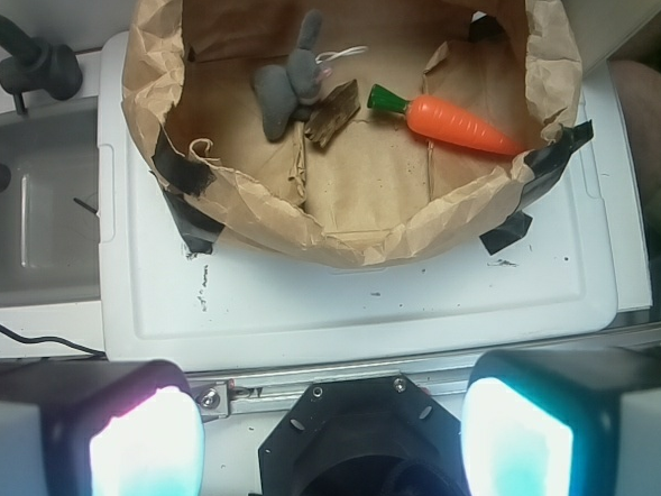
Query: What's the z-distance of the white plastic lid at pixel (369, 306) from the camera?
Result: Around 12.4 inches.
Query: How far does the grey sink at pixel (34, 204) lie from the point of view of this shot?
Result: It's roughly 16.9 inches from the lens.
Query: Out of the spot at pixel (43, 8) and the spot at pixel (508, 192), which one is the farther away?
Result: The spot at pixel (43, 8) is further.
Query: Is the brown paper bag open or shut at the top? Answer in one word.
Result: Open
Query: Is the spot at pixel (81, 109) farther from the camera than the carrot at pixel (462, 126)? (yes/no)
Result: Yes.
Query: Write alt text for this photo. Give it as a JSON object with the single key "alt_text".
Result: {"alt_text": "A robot gripper above a white plastic lid, with a taped brown paper bag holding an orange toy carrot, a grey soft toy and a brown chunk that looks like wood."}
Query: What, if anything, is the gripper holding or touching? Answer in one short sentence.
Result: The gripper isn't holding or touching anything.
